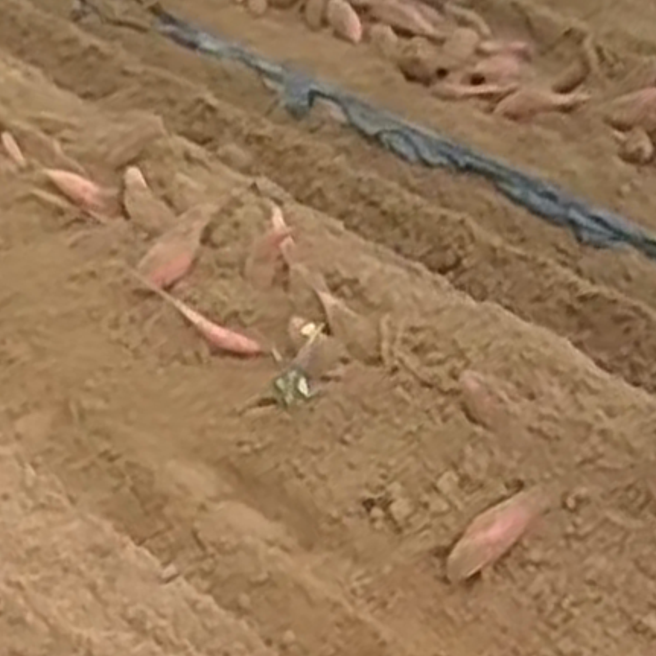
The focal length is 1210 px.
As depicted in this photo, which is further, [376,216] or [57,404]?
[376,216]

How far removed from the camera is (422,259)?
248.0 centimetres

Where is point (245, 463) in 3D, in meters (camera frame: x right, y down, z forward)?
(-0.135, 0.223, 1.982)

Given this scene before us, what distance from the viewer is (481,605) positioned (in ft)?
5.857

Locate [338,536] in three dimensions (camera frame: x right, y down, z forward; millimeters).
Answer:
(16, 327, 1873)

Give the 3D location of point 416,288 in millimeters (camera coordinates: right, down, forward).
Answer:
(164, -73, 2245)

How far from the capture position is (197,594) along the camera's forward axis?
175.7 centimetres

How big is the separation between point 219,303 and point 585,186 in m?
0.879

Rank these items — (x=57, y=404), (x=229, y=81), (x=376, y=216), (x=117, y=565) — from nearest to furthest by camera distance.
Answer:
(x=117, y=565)
(x=57, y=404)
(x=376, y=216)
(x=229, y=81)

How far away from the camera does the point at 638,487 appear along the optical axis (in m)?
1.805

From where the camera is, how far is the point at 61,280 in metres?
2.289

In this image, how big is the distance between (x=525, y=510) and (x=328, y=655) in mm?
385

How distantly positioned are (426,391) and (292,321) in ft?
0.915

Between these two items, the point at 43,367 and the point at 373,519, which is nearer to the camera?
the point at 373,519

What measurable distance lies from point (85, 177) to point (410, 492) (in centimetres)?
97.6

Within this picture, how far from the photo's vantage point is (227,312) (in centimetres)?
212.4

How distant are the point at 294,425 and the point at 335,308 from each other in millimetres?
248

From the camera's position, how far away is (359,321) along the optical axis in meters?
2.112

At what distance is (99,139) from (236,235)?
450mm

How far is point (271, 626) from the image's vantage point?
68.97 inches

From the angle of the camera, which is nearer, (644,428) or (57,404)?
(644,428)

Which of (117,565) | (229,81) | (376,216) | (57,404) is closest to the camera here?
(117,565)

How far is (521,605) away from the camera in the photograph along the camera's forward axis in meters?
1.774
